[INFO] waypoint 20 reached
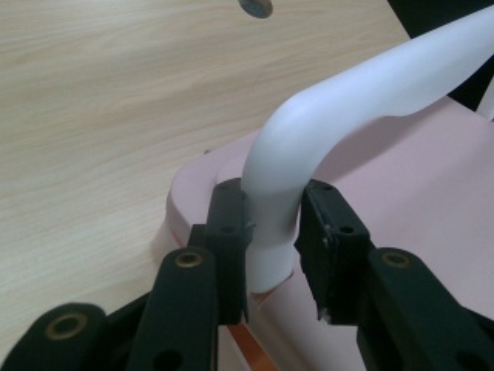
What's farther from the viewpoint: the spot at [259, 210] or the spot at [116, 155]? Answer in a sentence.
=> Depth comparison of the spot at [259, 210] and the spot at [116, 155]: the farther is the spot at [116, 155].
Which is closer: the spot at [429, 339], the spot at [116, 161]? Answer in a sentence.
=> In the depth comparison of the spot at [429, 339] and the spot at [116, 161], the closer one is the spot at [429, 339].
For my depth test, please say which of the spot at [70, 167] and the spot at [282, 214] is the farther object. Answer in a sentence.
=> In terms of distance to the camera, between the spot at [70, 167] and the spot at [282, 214] the larger belongs to the spot at [70, 167].
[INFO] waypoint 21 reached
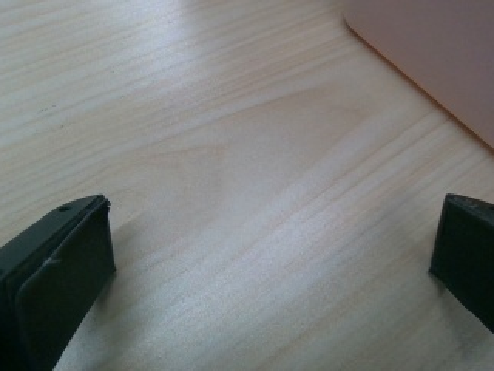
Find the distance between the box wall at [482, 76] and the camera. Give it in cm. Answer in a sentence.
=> Measured from the camera, the box wall at [482, 76] is 10 cm away.
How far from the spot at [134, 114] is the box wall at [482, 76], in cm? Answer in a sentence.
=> The Euclidean distance from the box wall at [482, 76] to the spot at [134, 114] measures 11 cm.
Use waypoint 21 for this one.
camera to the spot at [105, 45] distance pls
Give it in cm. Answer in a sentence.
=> The spot at [105, 45] appears at a camera distance of 14 cm.
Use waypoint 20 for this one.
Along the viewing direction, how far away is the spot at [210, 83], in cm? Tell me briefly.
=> The spot at [210, 83] is at a depth of 37 cm.
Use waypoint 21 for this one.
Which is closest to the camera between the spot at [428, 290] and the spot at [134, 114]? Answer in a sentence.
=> From the camera's viewpoint, the closer of the spot at [428, 290] and the spot at [134, 114] is the spot at [428, 290].
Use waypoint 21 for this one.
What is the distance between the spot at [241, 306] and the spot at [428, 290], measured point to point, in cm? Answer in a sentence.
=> The distance separating the spot at [241, 306] and the spot at [428, 290] is roughly 5 cm.
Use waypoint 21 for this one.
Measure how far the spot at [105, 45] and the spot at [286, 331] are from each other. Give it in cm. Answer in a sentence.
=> The vector from the spot at [105, 45] to the spot at [286, 331] has a length of 13 cm.
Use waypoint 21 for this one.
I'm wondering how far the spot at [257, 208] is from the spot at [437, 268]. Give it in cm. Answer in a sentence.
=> The real-world distance between the spot at [437, 268] and the spot at [257, 208] is approximately 5 cm.
